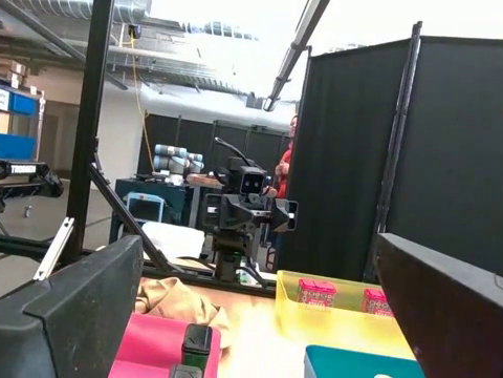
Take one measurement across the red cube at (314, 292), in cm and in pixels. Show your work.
Physical span ≈ 6.7 cm
Edge pixels: (298, 290), (334, 295)
Span in the image = sqrt((334 - 298)^2 + (295 - 290)^2) = 36 px
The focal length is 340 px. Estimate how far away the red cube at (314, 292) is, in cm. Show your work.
Depth = focal length * physical span / span in the image = 340 * 6.7 / 36 = 63.3 cm
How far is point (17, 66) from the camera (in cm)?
410.8
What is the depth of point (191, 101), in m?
5.086
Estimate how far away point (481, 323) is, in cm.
6.6
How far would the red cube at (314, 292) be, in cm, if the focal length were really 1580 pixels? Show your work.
Depth = focal length * physical span / span in the image = 1580 * 6.7 / 36 = 294.1 cm
